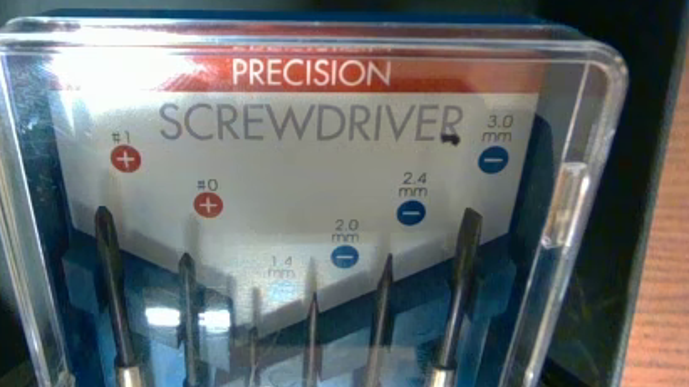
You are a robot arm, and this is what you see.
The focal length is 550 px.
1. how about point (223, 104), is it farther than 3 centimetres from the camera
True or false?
True
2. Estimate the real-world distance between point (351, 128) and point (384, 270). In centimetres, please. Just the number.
2.2
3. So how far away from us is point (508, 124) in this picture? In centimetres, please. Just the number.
7.2
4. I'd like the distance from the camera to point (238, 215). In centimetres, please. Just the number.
7.5
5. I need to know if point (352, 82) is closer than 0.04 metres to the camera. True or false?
False
